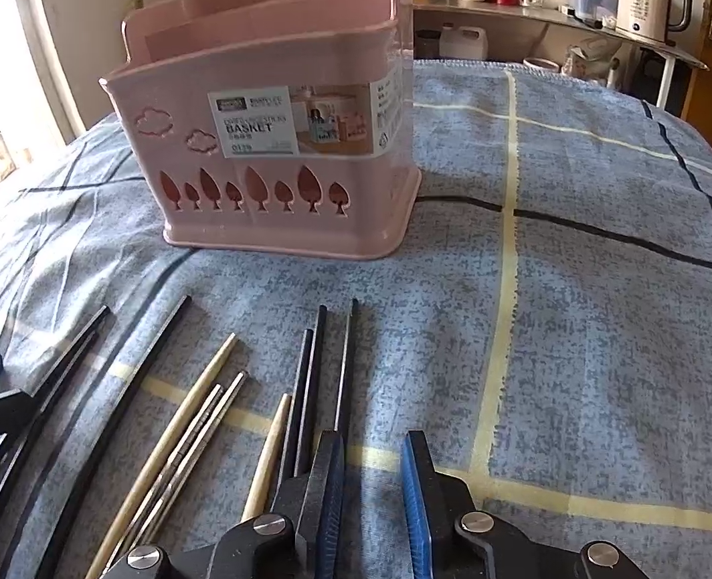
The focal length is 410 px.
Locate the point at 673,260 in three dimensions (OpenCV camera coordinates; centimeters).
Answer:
(17.6, -2.3, 18.1)

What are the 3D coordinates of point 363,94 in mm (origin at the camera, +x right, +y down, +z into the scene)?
(2, -76, 147)

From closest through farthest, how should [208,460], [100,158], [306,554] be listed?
[306,554], [208,460], [100,158]

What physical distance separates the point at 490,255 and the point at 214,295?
0.134m

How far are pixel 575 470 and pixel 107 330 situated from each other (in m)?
0.219

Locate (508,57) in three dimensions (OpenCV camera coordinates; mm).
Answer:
(541, -865, 1264)

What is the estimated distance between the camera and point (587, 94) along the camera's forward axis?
364mm

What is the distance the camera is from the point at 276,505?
0.274 ft

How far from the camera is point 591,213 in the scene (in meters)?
0.212

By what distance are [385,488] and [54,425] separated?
0.509 feet

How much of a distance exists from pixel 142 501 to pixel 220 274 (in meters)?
0.116

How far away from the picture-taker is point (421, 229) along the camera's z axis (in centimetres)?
21.0

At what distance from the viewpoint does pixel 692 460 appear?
4.15 inches

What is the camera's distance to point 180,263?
0.695 feet

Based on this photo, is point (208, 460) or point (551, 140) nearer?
point (208, 460)

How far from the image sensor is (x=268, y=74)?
14.5 centimetres

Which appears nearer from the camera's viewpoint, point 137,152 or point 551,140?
point 137,152

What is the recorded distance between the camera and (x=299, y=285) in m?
0.189

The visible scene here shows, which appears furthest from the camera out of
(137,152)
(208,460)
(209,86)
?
(137,152)

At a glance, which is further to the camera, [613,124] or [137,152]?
[613,124]

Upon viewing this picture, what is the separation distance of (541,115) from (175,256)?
0.315 m

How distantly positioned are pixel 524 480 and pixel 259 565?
3.59 inches

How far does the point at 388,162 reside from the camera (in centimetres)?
18.0
